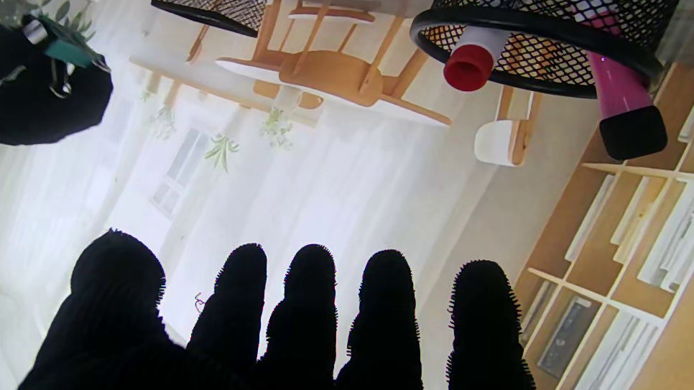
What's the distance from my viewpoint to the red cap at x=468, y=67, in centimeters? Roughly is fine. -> 13cm.
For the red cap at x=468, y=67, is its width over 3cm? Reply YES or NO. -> NO.
